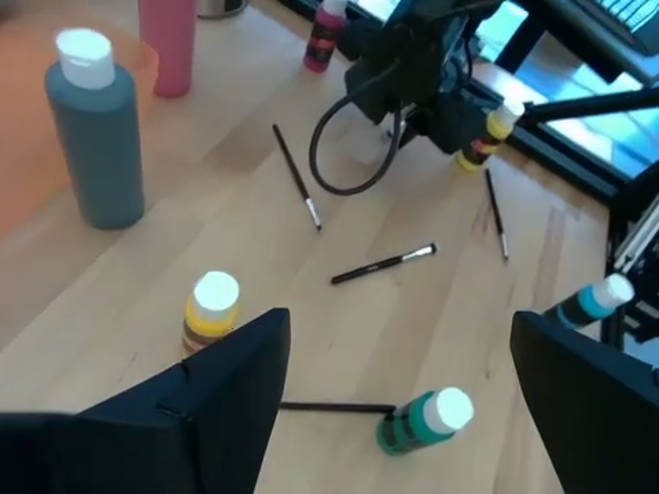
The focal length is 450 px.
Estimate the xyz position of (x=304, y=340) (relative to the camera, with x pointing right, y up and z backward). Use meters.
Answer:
(-0.021, -0.080, -0.382)

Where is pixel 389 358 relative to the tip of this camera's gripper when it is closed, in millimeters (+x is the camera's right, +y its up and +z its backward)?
(37, -80, -286)

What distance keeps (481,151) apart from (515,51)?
99.5 cm

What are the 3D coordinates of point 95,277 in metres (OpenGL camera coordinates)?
(-0.183, -0.024, -0.359)

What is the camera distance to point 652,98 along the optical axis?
0.497 metres

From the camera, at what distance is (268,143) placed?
0.485 m

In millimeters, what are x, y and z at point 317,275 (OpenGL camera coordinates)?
(-10, -26, -419)

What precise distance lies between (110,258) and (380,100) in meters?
0.268

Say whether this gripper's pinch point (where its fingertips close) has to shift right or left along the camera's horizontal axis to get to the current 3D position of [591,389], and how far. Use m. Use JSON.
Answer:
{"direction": "right", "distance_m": 0.027}

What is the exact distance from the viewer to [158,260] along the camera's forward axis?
38.1 cm

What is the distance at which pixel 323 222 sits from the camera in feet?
1.483

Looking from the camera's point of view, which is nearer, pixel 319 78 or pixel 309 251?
pixel 309 251

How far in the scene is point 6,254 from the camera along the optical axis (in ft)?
1.145

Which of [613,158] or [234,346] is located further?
[613,158]

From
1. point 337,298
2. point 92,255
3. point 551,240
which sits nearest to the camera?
point 92,255

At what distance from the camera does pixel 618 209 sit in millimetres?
605

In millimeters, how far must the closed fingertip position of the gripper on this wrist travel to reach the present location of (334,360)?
282

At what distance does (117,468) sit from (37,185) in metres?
0.412

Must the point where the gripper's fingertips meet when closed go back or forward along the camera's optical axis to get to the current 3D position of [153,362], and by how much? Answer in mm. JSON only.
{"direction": "forward", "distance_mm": 230}

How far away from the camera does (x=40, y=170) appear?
39.3 centimetres

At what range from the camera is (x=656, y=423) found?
0.058 metres

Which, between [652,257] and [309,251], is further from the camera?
[652,257]

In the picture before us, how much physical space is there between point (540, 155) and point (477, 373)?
0.357 meters

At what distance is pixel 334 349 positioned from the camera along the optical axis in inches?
15.16

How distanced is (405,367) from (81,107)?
0.313 metres

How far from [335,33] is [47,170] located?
0.342 m

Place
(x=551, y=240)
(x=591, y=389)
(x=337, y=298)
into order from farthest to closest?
(x=551, y=240), (x=337, y=298), (x=591, y=389)
